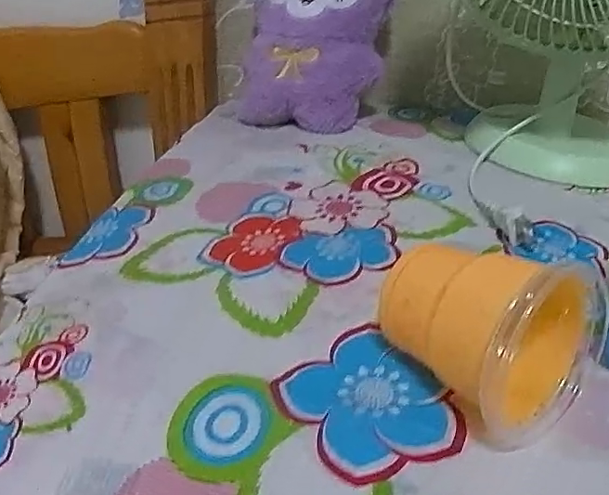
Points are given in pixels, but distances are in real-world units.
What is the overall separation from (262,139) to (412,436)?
0.358 metres

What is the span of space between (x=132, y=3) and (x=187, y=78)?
0.134 metres

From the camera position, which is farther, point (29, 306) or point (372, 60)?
point (372, 60)

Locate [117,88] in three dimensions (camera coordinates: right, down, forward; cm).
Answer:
(-22.2, -18.7, 62.2)

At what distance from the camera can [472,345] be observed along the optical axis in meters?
0.198

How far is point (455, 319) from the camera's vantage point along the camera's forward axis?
0.685 ft

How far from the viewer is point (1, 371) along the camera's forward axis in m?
0.271

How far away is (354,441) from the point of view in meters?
0.221

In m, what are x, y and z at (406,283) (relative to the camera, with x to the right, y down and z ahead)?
(0.043, 0.015, 0.238)

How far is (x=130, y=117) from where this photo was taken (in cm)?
67.4

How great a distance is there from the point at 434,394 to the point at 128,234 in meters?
0.241

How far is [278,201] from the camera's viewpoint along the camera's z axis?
0.408m

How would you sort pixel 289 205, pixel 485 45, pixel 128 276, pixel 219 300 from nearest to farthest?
pixel 219 300 → pixel 128 276 → pixel 289 205 → pixel 485 45

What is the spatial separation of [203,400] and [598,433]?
0.176 meters

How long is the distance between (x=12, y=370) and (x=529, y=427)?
25.8cm

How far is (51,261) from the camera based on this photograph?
2.148 ft

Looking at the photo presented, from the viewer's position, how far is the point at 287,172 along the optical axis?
1.497 feet

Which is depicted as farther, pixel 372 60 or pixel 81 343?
pixel 372 60

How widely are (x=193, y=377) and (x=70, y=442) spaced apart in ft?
0.217

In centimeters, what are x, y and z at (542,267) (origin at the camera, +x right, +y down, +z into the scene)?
(8.7, 0.6, 19.9)

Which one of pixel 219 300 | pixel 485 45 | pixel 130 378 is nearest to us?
pixel 130 378

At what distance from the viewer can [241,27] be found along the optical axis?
61.1cm
